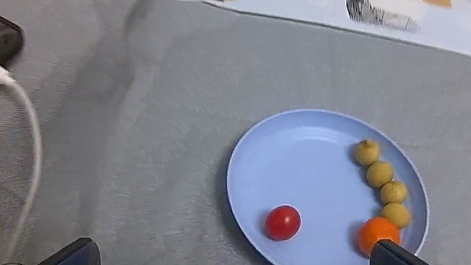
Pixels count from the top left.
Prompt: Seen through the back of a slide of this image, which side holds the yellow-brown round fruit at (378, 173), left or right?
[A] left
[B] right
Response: A

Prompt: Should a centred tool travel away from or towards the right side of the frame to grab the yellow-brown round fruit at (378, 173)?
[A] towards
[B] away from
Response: A

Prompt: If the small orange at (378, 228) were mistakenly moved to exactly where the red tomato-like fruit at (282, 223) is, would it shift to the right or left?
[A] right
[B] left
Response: B

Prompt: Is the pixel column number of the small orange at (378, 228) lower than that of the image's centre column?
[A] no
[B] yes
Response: A

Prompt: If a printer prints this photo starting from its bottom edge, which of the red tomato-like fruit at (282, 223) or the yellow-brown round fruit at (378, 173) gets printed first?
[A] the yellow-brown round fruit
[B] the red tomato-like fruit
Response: B

